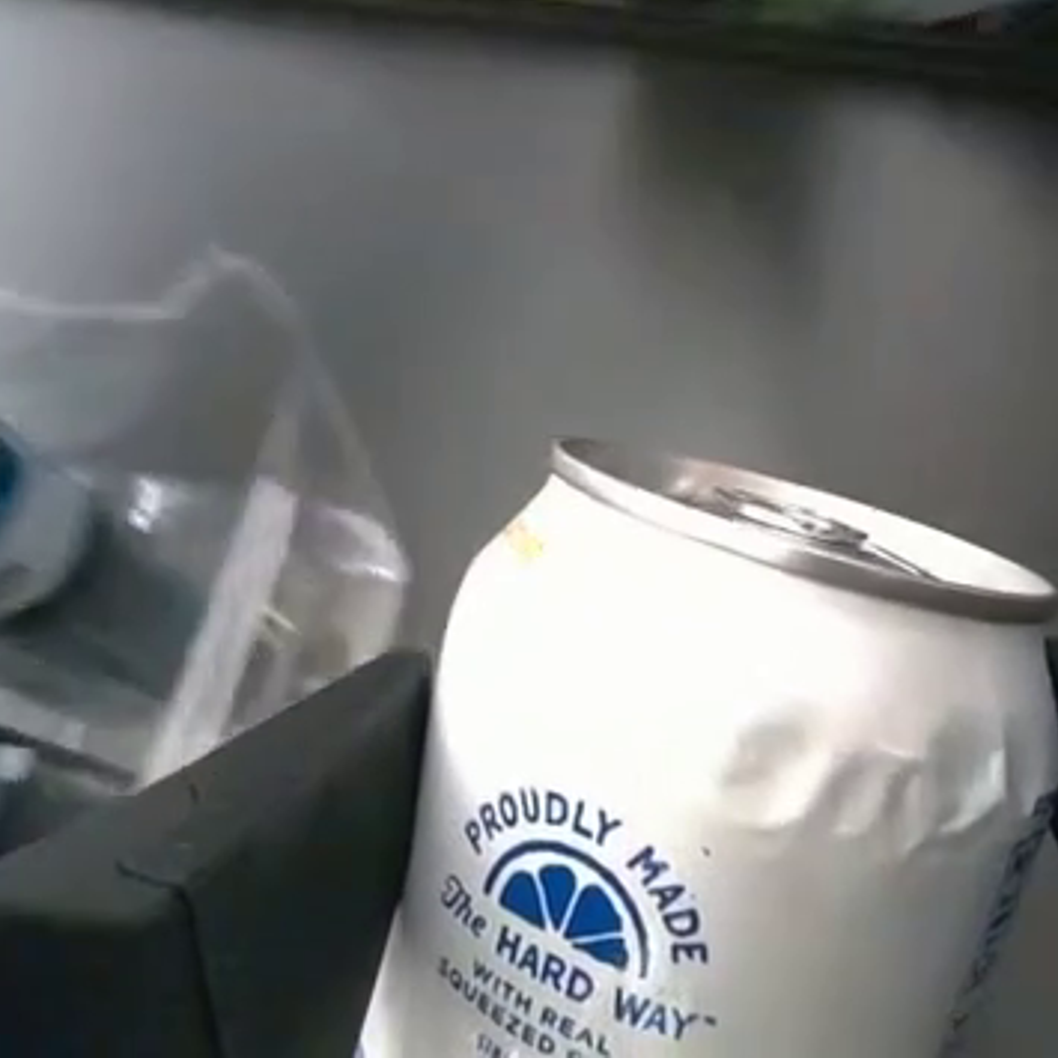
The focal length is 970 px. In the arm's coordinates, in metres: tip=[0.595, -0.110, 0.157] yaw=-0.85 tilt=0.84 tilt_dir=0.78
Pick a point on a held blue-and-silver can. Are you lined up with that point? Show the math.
Held blue-and-silver can: at (725, 806)
Going straight down, the gripper lands at: (735, 700)
Offset right in the picture: about -0.002 m
Offset up in the picture: about -0.019 m
Picture right, in the arm's axes = (cos(yaw), sin(yaw)) = (cos(-0.85), sin(-0.85)) = (0.660, -0.751)
Picture up, in the arm's axes = (-sin(yaw), cos(yaw)) = (0.751, 0.660)
Move = offset right * picture right + offset up * picture up = -0.002 * (0.660, -0.751) + (-0.019) * (0.751, 0.660) = (-0.016, -0.011) m
Goal = tip + move = (0.595, -0.110) + (-0.016, -0.011) = (0.579, -0.121) m
Length of the move = sqrt((-0.016)^2 + (-0.011)^2) = 0.019 m
Lined up (within 0.02 m)? 0.019 < 0.02, so yes
